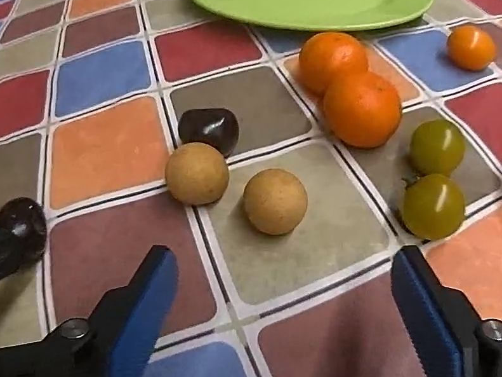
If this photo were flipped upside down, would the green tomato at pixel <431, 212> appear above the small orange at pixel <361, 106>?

yes

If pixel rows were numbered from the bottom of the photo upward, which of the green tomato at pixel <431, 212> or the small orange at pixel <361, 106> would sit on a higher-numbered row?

the small orange

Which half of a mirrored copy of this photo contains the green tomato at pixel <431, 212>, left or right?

left

